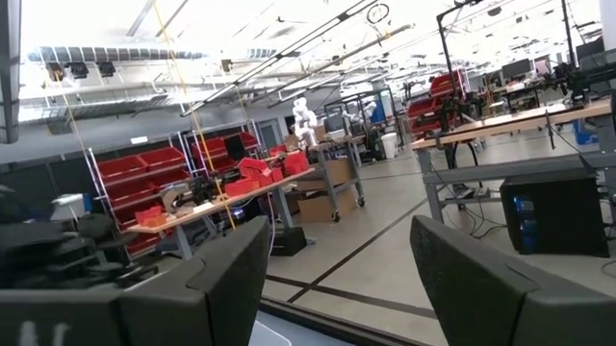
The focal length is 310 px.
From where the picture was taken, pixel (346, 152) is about 3.59 m away.
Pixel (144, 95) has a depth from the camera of 4.28 m.
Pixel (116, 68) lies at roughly 4.03 m from the camera.
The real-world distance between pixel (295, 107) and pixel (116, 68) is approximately 2.53 m.
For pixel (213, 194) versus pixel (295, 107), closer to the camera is pixel (213, 194).
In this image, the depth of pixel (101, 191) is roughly 3.47 m.
